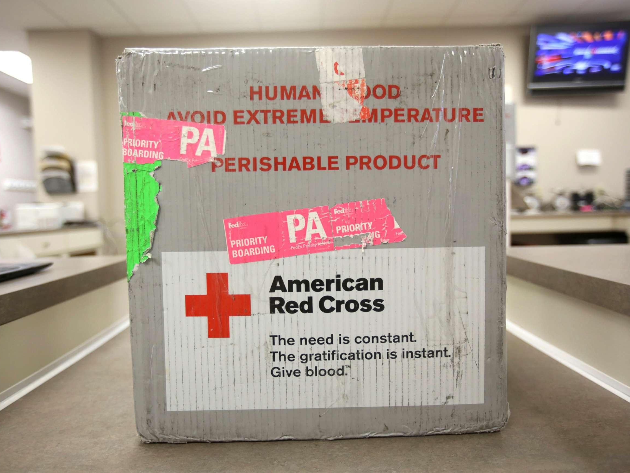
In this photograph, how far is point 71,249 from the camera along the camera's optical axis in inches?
105

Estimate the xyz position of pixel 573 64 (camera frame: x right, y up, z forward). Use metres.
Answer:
(2.05, 1.36, 3.16)

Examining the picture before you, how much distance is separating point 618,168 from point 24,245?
14.5ft

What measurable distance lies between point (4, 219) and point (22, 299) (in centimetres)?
422

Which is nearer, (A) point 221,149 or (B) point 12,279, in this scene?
(A) point 221,149

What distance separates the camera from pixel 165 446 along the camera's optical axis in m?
0.50

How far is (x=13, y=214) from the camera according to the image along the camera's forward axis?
15.4ft

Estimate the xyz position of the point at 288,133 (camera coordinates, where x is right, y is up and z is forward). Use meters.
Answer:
(-0.04, 0.14, 0.51)

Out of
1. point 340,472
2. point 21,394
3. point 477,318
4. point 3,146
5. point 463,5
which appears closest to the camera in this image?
point 340,472

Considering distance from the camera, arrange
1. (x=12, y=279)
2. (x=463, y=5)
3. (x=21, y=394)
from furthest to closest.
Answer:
1. (x=463, y=5)
2. (x=12, y=279)
3. (x=21, y=394)

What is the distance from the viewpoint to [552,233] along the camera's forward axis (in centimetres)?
341

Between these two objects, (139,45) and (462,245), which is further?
(139,45)

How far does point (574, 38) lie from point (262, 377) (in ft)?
12.4

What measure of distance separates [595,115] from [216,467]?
400cm

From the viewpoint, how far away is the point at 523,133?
3301 mm

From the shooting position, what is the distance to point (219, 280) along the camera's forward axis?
51 centimetres

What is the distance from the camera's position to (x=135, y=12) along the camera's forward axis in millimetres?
2794

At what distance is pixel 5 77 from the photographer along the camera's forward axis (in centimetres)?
412

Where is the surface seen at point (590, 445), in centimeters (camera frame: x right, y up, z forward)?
(33, -25, 48)

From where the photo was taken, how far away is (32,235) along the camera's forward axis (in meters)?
2.23

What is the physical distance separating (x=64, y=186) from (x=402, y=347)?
333 cm

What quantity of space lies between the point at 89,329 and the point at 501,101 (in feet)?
3.06

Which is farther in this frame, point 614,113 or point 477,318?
point 614,113
